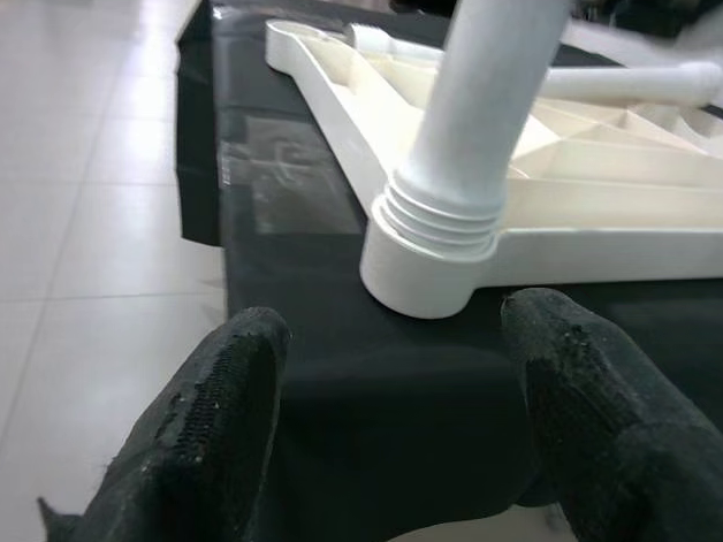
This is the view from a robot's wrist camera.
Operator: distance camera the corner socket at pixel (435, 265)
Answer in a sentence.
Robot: By my estimate, the corner socket at pixel (435, 265) is 19 cm from the camera.
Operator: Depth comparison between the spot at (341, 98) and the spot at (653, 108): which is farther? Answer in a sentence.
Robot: Of the two, the spot at (341, 98) and the spot at (653, 108), the farther is the spot at (653, 108).
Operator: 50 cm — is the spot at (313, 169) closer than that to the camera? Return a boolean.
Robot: True
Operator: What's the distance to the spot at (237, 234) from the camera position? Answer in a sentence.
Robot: In this image, the depth of the spot at (237, 234) is roughly 26 cm.
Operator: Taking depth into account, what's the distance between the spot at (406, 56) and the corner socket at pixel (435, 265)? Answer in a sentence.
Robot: From the spot at (406, 56) to the corner socket at pixel (435, 265) it is 26 cm.
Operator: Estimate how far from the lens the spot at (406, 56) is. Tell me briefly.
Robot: The spot at (406, 56) sits 38 cm from the camera.
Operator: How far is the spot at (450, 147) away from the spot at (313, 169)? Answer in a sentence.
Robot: A string stretched from the spot at (450, 147) to the spot at (313, 169) would measure 17 cm.
